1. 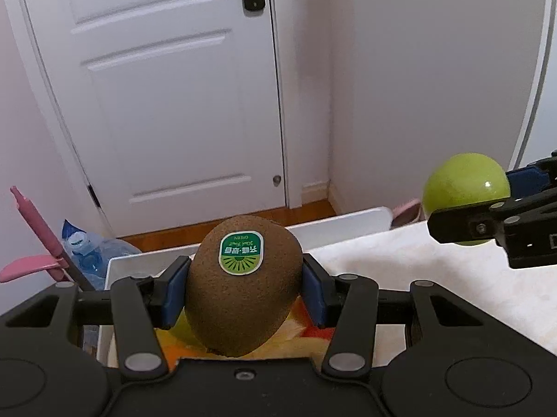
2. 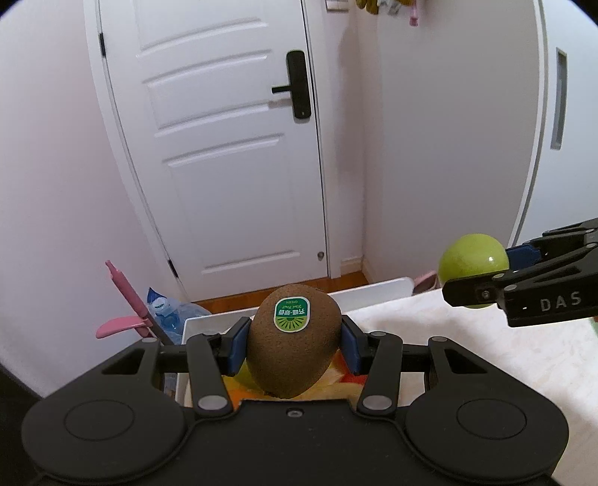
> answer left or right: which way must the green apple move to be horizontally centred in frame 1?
left
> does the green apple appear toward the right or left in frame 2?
right
